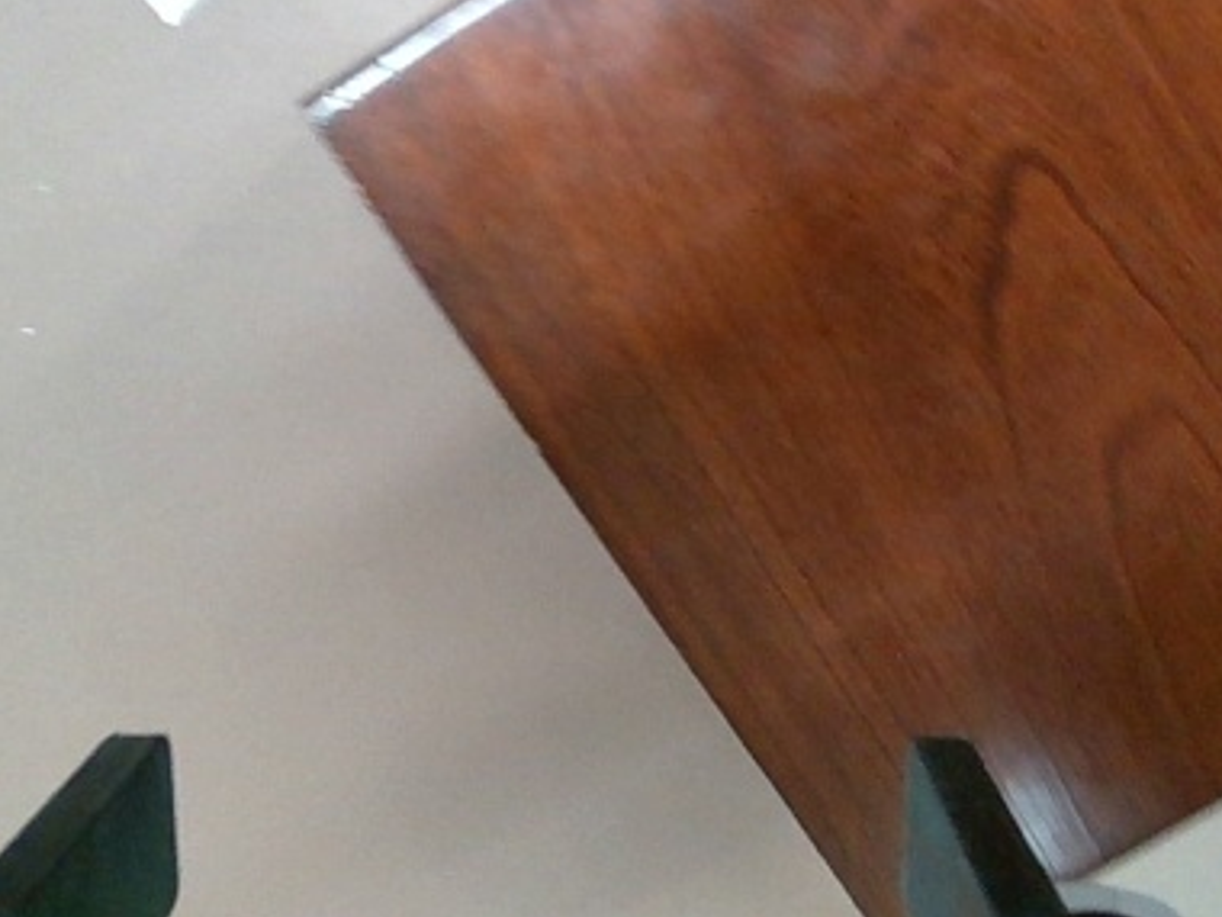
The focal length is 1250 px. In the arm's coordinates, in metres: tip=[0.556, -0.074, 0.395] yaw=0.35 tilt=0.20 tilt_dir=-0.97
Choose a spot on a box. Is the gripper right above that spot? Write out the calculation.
Box: at (998, 271)
Going straight down, the gripper lands at: (547, 350)
Error right in the picture ≈ 0.127 m
Error up in the picture ≈ 0.018 m
Picture right, in the arm's axes = (cos(yaw), sin(yaw)) = (cos(0.35), sin(0.35)) = (0.939, 0.343)
Picture up, in the arm's axes = (-sin(yaw), cos(yaw)) = (-0.343, 0.939)
Move = error right × picture right + error up × picture up = 0.127 × (0.939, 0.343) + 0.018 × (-0.343, 0.939) = (0.113, 0.060) m
New position = tip + move = (0.556, -0.074) + (0.113, 0.060) = (0.669, -0.014) m
Distance to move = √(0.113² + 0.060²) = 0.128 m
Lined up (within 0.02 m)? 0.128 ≥ 0.02, so no
